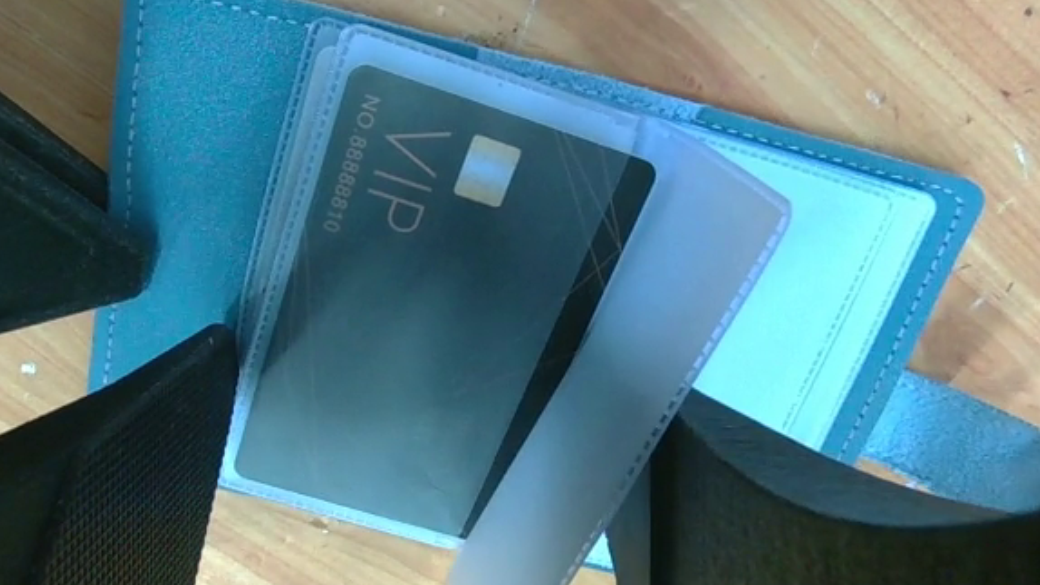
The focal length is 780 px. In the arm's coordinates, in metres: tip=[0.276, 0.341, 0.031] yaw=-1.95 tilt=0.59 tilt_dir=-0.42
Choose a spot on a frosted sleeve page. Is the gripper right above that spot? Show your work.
Frosted sleeve page: at (633, 431)
Going straight down, the gripper lands at: (410, 348)
Error right in the image ≈ 0.033 m
Error up in the image ≈ 0.004 m
Image right, in the arm's axes = (cos(yaw), sin(yaw)) = (cos(-1.95), sin(-1.95)) = (-0.370, -0.929)
Image up, in the arm's axes = (-sin(yaw), cos(yaw)) = (0.929, -0.370)
Move = error right × image right + error up × image up = 0.033 × (-0.370, -0.929) + 0.004 × (0.929, -0.370) = (-0.008, -0.032) m
New position = tip + move = (0.276, 0.341) + (-0.008, -0.032) = (0.268, 0.309) m
Distance to move = √((-0.008)² + (-0.032)²) = 0.033 m
Lined up (within 0.02 m)? 0.033 ≥ 0.02, so no
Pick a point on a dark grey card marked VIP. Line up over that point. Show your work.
Dark grey card marked VIP: at (442, 296)
Going straight down, the gripper lands at: (410, 348)
Error right in the image ≈ 0.007 m
Error up in the image ≈ 0.013 m
Image right, in the arm's axes = (cos(yaw), sin(yaw)) = (cos(-1.95), sin(-1.95)) = (-0.370, -0.929)
Image up, in the arm's axes = (-sin(yaw), cos(yaw)) = (0.929, -0.370)
Move = error right × image right + error up × image up = 0.007 × (-0.370, -0.929) + 0.013 × (0.929, -0.370) = (0.009, -0.011) m
New position = tip + move = (0.276, 0.341) + (0.009, -0.011) = (0.285, 0.330) m
Distance to move = √(0.009² + (-0.011)²) = 0.014 m
Lined up to begin with (within 0.02 m)? 0.014 < 0.02, so yes
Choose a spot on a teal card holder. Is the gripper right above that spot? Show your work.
Teal card holder: at (185, 87)
Going straight down, the gripper lands at: (410, 348)
Error right in the image ≈ -0.038 m
Error up in the image ≈ 0.049 m
Image right, in the arm's axes = (cos(yaw), sin(yaw)) = (cos(-1.95), sin(-1.95)) = (-0.370, -0.929)
Image up, in the arm's axes = (-sin(yaw), cos(yaw)) = (0.929, -0.370)
Move = error right × image right + error up × image up = -0.038 × (-0.370, -0.929) + 0.049 × (0.929, -0.370) = (0.060, 0.017) m
New position = tip + move = (0.276, 0.341) + (0.060, 0.017) = (0.336, 0.358) m
Distance to move = √(0.060² + 0.017²) = 0.062 m
Lined up (within 0.02 m)? 0.062 ≥ 0.02, so no
